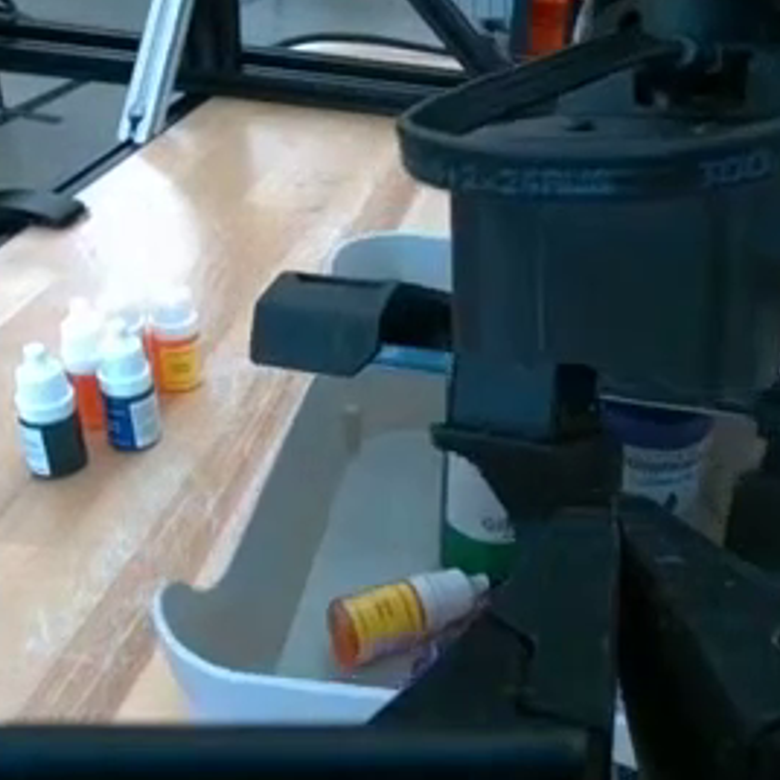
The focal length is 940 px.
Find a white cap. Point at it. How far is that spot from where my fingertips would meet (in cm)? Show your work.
Where the fingertips would meet: pixel (610, 527), depth ≈ 10.9 cm
White cap: pixel (45, 394), depth ≈ 31.2 cm
Forward = object depth − fingertip depth = 31.2 − 10.9 = 20.3 cm
Right of the fingertips ≈ -16.8 cm
Down from the fingertips ≈ -1.0 cm
Total distance = √(forward² + right² + down²) = √(20.3² + (-16.8)² + (-1.0)²) = 26.4 cm
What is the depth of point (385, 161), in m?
0.610
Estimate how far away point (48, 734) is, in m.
0.036
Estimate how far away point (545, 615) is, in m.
0.073
